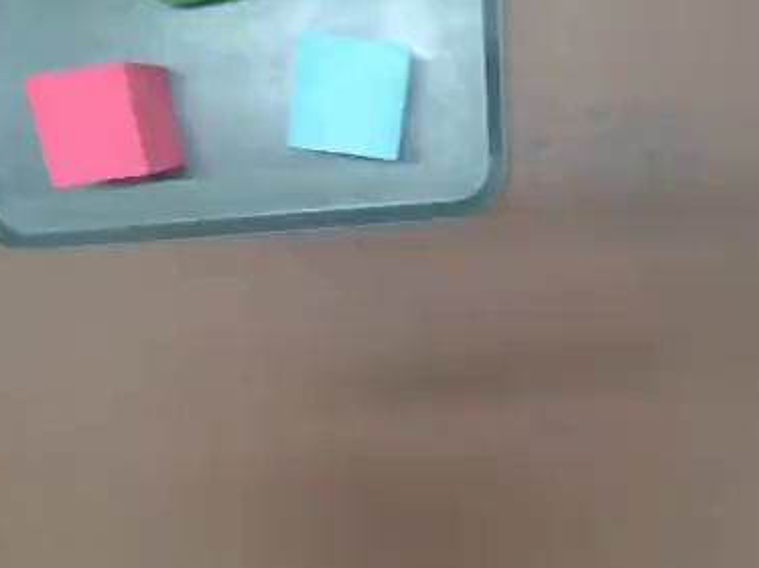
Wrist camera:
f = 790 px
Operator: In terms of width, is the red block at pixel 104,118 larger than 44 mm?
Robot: Yes.
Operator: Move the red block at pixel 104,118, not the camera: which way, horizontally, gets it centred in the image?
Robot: Right.
